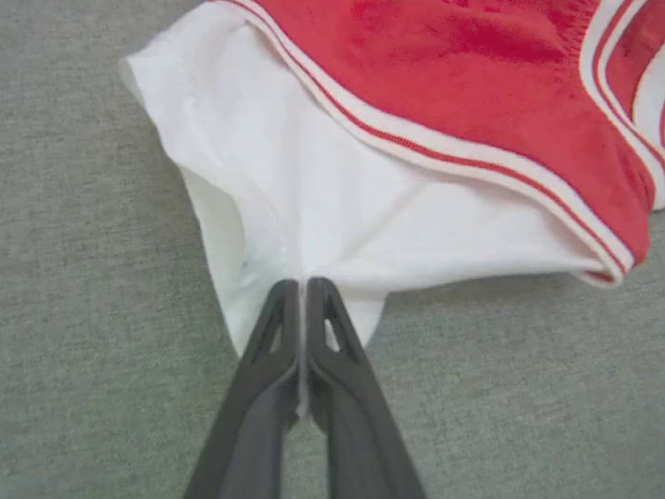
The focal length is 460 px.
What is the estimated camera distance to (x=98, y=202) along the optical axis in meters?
0.14

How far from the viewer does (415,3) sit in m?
0.19

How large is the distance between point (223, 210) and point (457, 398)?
10.0 cm

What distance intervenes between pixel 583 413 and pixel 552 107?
11.9cm

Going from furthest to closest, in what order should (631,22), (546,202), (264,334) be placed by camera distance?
(631,22) → (546,202) → (264,334)

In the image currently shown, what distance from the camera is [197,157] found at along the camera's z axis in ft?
0.40

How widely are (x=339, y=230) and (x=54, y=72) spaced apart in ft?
0.38

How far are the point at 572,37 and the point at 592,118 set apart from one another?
4.7 cm

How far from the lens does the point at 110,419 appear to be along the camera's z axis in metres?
0.12

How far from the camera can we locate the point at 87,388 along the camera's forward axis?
0.410ft

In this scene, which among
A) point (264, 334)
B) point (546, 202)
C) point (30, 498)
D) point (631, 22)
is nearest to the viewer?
point (264, 334)

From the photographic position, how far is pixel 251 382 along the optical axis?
0.244ft

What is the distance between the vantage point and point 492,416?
15.8cm

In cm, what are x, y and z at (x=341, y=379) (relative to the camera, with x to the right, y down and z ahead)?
(0.1, 2.1, 7.6)

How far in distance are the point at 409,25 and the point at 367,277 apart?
0.368 feet

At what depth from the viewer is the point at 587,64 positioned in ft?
0.70

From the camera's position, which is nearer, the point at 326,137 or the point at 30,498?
the point at 30,498

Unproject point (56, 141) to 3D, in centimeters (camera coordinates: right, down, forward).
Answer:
(-9.3, -3.7, 14.5)

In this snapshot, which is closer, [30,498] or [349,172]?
[30,498]

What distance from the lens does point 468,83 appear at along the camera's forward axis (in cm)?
19.1

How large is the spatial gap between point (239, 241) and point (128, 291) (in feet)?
0.15

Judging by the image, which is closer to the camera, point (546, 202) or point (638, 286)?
point (546, 202)

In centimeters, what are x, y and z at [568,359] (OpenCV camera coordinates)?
(8.5, 4.0, 17.2)
